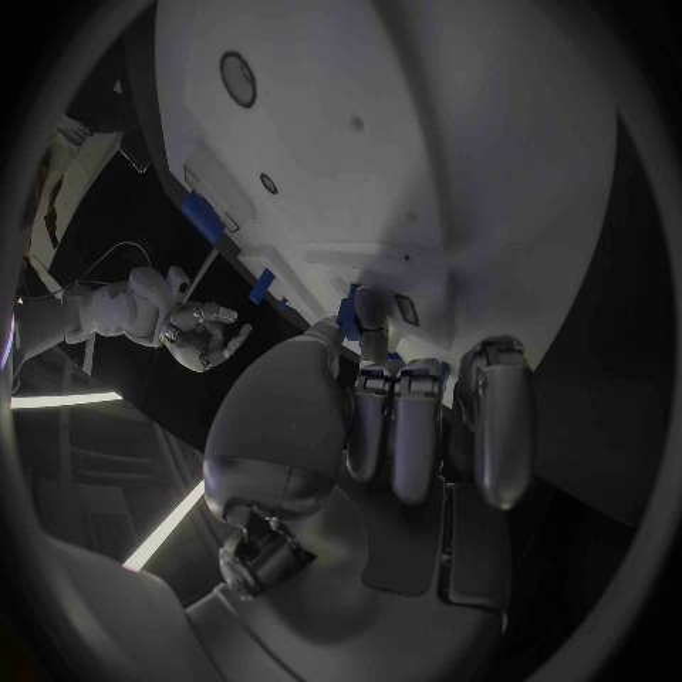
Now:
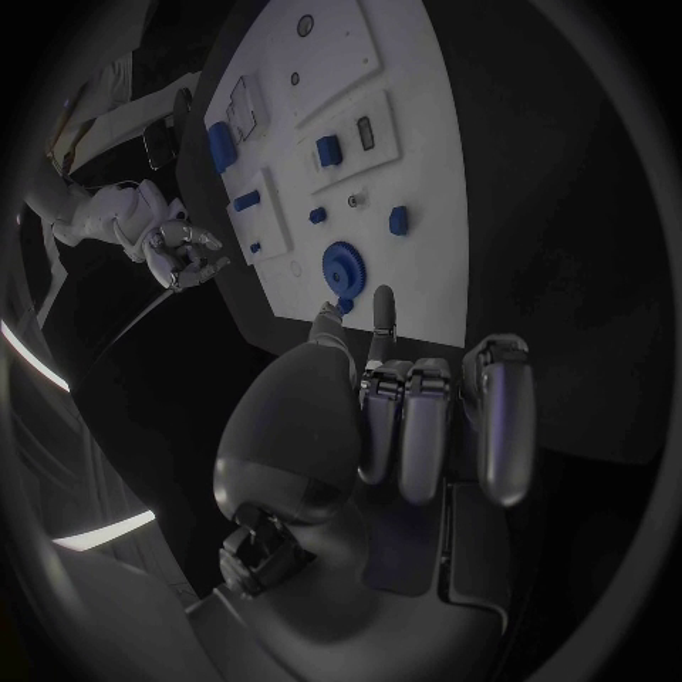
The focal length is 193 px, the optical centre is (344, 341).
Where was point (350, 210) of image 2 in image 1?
hidden
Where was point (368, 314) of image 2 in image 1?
hidden
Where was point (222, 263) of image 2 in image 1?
[245, 331]
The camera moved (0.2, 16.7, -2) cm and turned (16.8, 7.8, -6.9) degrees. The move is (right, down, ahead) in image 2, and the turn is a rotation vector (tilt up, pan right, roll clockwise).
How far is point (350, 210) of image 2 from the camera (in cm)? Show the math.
Match in image 1: hidden, so can't triangulate
Depth ~ 19.7 cm
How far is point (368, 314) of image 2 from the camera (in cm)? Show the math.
Match in image 1: hidden, so can't triangulate
Depth ~ 26.4 cm
